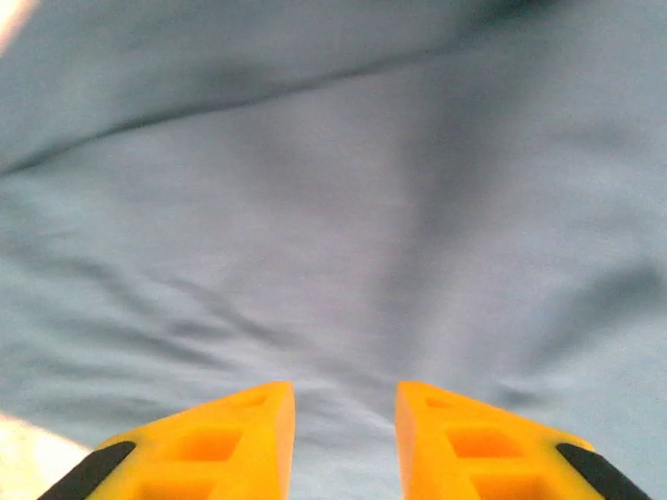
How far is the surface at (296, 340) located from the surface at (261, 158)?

~7.2 cm

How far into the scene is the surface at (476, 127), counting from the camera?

~13.7 cm

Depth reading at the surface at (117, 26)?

~11.2 cm

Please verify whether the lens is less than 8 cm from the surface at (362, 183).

No

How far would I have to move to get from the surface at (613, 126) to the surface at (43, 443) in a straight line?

~25.1 cm

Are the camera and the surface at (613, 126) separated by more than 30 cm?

No

